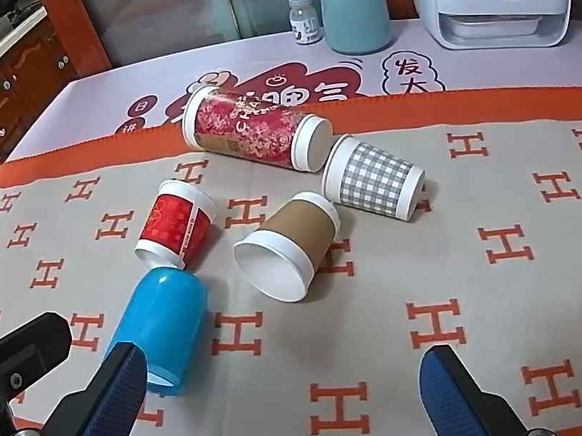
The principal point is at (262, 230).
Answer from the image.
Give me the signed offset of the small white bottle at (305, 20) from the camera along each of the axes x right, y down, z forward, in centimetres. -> (3.9, -39.7, 71.4)
